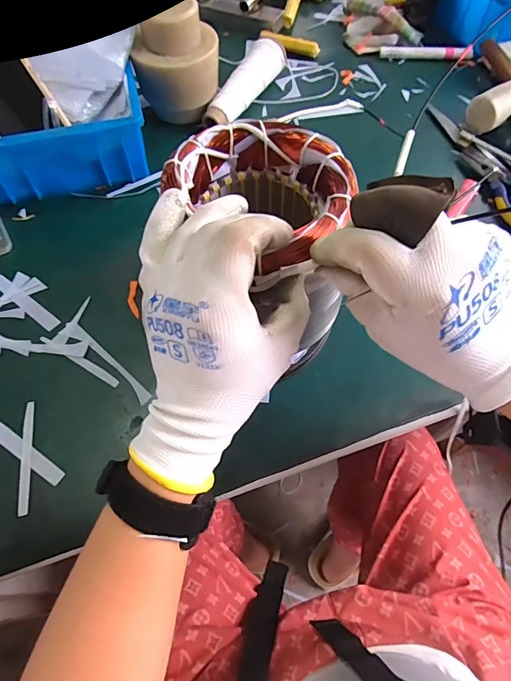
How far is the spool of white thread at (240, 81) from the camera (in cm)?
58.8
